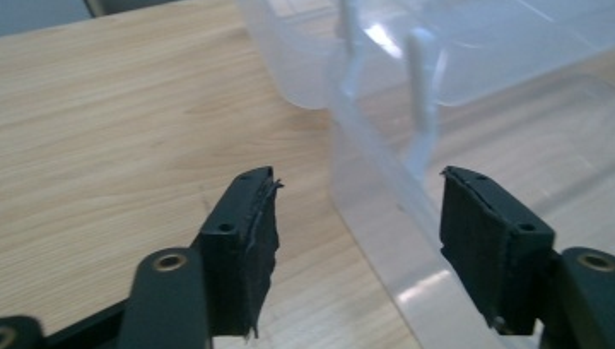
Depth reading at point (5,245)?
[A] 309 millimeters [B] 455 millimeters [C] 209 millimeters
A
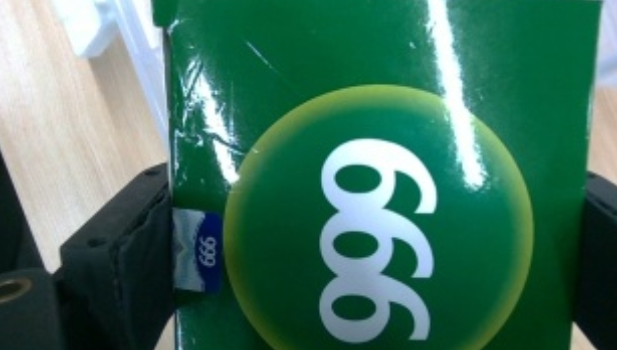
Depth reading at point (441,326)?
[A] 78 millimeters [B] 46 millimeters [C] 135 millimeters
A
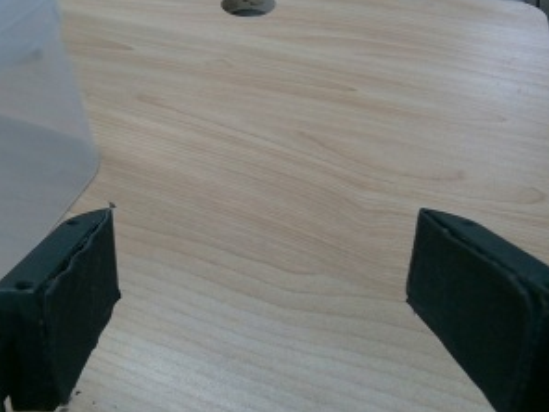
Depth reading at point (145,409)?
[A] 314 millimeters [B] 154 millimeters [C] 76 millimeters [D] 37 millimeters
B
